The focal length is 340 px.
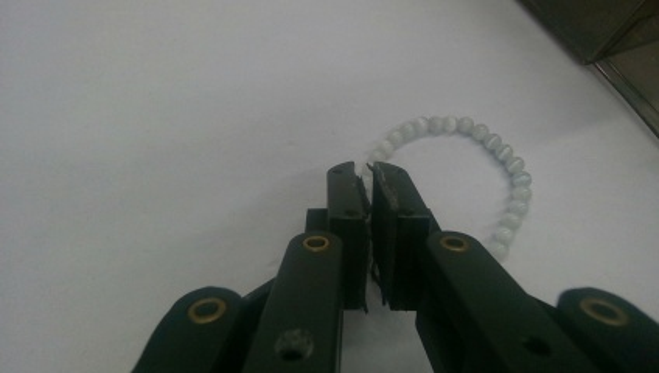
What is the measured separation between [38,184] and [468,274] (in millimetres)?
137

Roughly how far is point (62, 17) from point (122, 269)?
5.05 inches

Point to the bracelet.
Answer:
[501,156]

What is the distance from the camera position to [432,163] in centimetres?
12.1

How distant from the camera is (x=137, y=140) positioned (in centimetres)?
12.3

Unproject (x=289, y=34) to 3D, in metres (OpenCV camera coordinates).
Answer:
(-0.018, -0.068, 0.150)

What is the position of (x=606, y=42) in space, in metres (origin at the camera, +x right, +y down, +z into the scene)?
(0.110, -0.057, 0.133)

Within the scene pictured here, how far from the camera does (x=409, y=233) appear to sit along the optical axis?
77 mm

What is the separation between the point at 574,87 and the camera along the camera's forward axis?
0.139 meters

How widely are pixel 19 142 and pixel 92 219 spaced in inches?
1.84

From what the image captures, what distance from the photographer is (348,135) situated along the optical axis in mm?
126

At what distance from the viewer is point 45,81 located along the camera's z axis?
13.6cm

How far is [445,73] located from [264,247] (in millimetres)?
102

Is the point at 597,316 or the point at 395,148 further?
the point at 395,148

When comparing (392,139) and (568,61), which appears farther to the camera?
(568,61)

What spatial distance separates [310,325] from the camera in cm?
5.2

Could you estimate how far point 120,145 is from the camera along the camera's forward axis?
122mm
